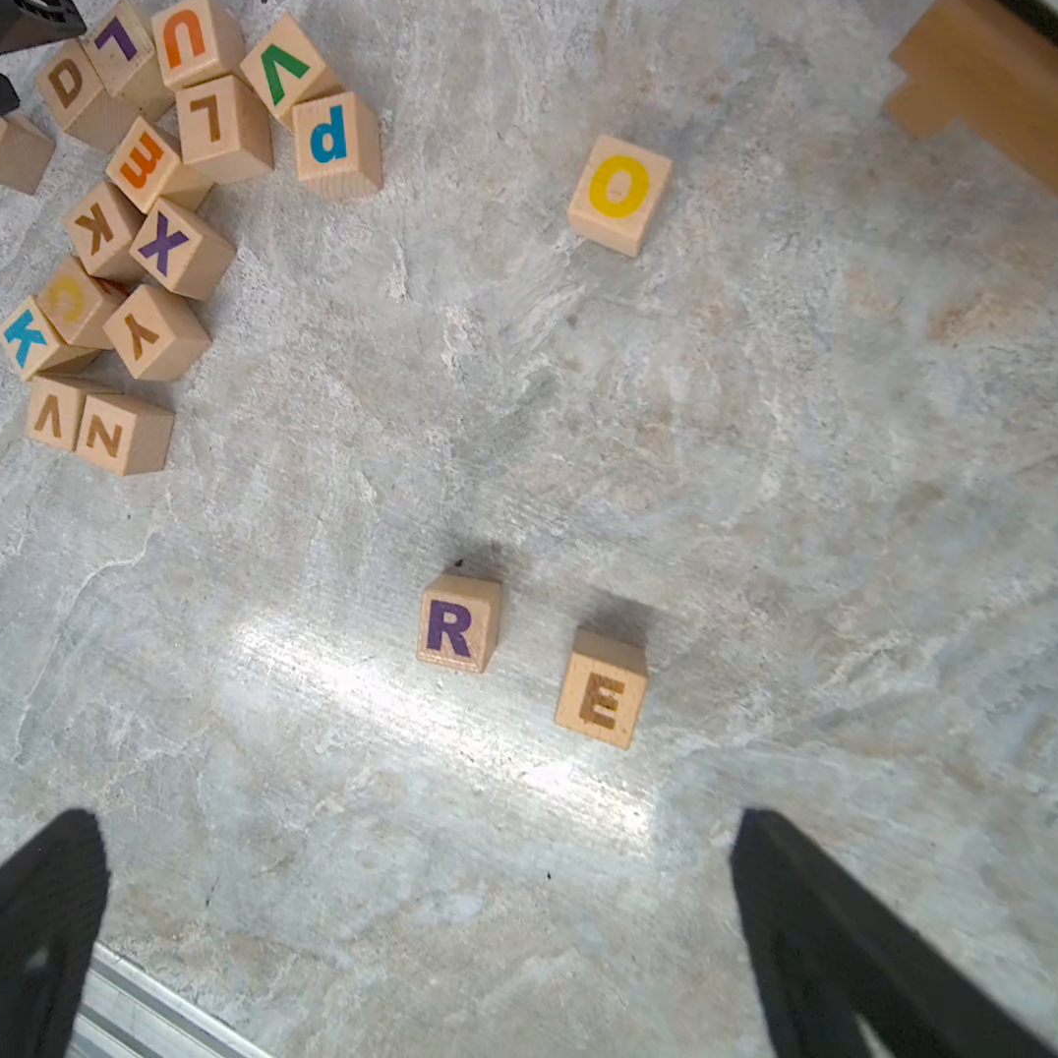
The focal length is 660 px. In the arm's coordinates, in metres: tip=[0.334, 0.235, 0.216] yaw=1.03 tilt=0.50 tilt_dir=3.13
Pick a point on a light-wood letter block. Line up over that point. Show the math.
Light-wood letter block: pixel (462, 605)
Going straight down, the gripper lands at: (559, 576)
Offset right in the picture ≈ -0.038 m
Offset up in the picture ≈ -0.007 m
Picture right, in the arm's axes = (cos(yaw), sin(yaw)) = (cos(1.03), sin(1.03)) = (0.515, 0.857)
Picture up, in the arm's axes = (-sin(yaw), cos(yaw)) = (-0.857, 0.515)
Move = offset right × picture right + offset up × picture up = -0.038 × (0.515, 0.857) + (-0.007) × (-0.857, 0.515) = (-0.014, -0.036) m
Target = tip + move = (0.334, 0.235) + (-0.014, -0.036) = (0.320, 0.199) m
Length of the move = √((-0.014)² + (-0.036)²) = 0.039 m
Already lined up (within 0.02 m)? 0.039 ≥ 0.02, so no
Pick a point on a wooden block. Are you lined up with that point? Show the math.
Wooden block: pixel (625, 175)
Going straight down, the gripper lands at: (559, 576)
Offset right in the picture ≈ 0.026 m
Offset up in the picture ≈ 0.147 m
Picture right, in the arm's axes = (cos(yaw), sin(yaw)) = (cos(1.03), sin(1.03)) = (0.515, 0.857)
Picture up, in the arm's axes = (-sin(yaw), cos(yaw)) = (-0.857, 0.515)
Move = offset right × picture right + offset up × picture up = 0.026 × (0.515, 0.857) + 0.147 × (-0.857, 0.515) = (-0.113, 0.098) m
Target = tip + move = (0.334, 0.235) + (-0.113, 0.098) = (0.221, 0.333) m
Length of the move = √((-0.113)² + 0.098²) = 0.150 m
Lined up (within 0.02 m)? 0.150 ≥ 0.02, so no
